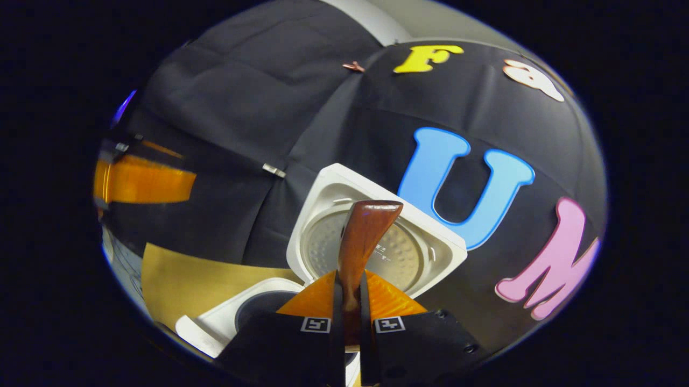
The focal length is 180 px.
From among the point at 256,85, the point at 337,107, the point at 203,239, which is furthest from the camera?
the point at 337,107

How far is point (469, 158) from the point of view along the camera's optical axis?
0.303 m

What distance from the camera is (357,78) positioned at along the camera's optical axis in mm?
631

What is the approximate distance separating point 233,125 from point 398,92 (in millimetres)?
523

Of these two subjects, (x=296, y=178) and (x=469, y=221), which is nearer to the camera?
(x=469, y=221)

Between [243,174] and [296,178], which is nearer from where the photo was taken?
[243,174]

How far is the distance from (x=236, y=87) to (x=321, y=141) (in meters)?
0.419

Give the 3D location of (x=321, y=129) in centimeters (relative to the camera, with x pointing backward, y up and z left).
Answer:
(-65.2, 32.1, 10.0)

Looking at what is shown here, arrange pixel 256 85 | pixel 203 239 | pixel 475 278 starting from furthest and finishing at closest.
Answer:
pixel 203 239 > pixel 256 85 > pixel 475 278

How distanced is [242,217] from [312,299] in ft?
1.718

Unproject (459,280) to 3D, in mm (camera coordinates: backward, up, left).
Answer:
(-295, -218, -268)

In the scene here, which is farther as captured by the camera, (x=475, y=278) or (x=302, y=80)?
(x=302, y=80)

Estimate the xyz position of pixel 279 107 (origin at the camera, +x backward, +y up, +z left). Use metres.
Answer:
(-0.466, 0.342, 0.220)

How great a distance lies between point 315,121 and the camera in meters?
0.641

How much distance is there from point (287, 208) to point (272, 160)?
20.4 cm

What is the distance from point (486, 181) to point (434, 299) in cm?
35.7

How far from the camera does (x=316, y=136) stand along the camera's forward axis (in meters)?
0.650

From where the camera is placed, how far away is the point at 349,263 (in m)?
0.107

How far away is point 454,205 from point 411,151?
0.194 meters

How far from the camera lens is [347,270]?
0.109 metres

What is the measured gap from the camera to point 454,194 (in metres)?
0.329

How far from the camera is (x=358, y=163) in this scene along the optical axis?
0.570 meters

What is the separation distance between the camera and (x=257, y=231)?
1.724ft
